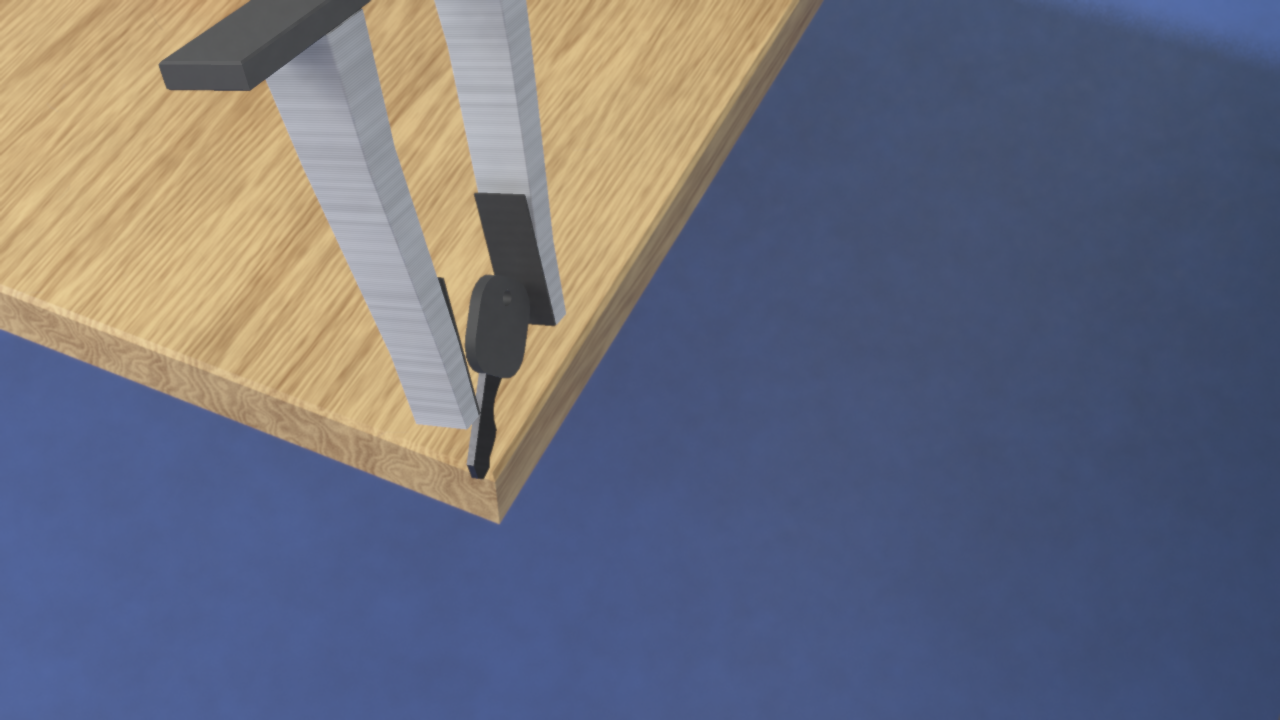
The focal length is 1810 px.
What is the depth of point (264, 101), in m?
0.74
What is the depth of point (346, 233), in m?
0.39
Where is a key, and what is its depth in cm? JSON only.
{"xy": [493, 354], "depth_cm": 43.8}
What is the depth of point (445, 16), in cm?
42.4
